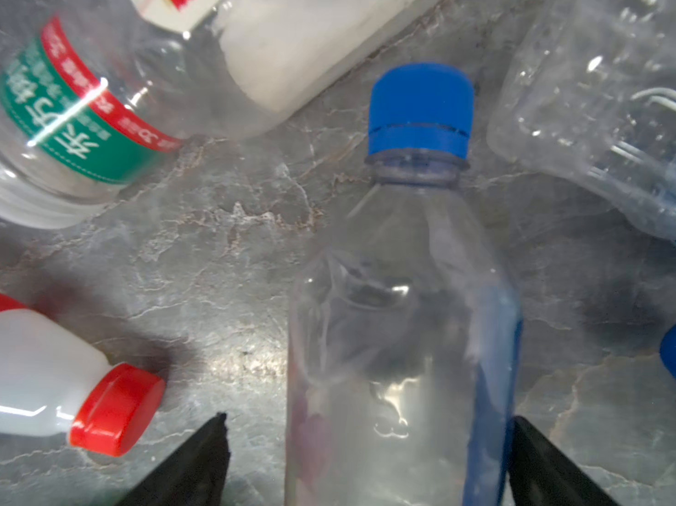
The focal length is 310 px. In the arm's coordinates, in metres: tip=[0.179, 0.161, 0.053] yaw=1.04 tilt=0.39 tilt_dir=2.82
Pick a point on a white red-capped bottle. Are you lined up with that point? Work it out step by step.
White red-capped bottle: pixel (7, 375)
Where the gripper would land: (371, 369)
Gap right in the image ~ -0.130 m
Gap up in the image ~ 0.010 m
Image right, in the arm's axes = (cos(yaw), sin(yaw)) = (cos(1.04), sin(1.04)) = (0.506, 0.862)
Image up, in the arm's axes = (-sin(yaw), cos(yaw)) = (-0.862, 0.506)
Move = gap right * image right + gap up * image up = -0.130 * (0.506, 0.862) + 0.010 * (-0.862, 0.506) = (-0.074, -0.107) m
Target = tip + move = (0.179, 0.161) + (-0.074, -0.107) = (0.105, 0.054) m
Distance to move = sqrt((-0.074)**2 + (-0.107)**2) = 0.130 m
Lined up (within 0.02 m)? 0.130 >= 0.02, so no
